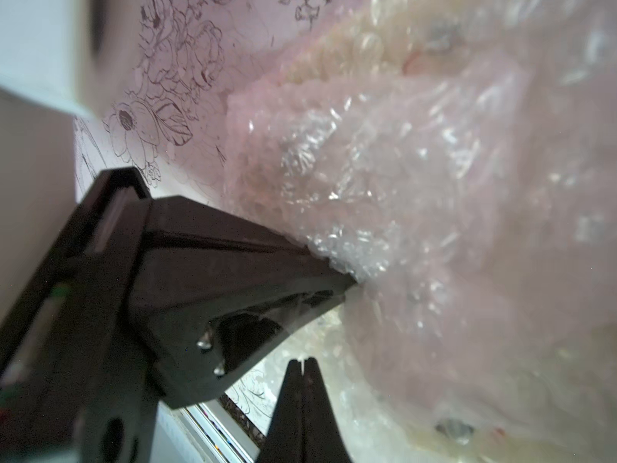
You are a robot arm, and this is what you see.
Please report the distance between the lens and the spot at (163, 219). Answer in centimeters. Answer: Around 8.1 centimeters
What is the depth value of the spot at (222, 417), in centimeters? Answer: Around 25.5 centimeters
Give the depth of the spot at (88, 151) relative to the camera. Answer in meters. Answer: Around 0.278 meters
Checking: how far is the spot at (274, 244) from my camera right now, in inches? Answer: Around 3.5 inches
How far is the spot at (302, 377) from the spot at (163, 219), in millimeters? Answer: Around 64 millimeters
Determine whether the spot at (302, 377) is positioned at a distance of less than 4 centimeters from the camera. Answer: Nope
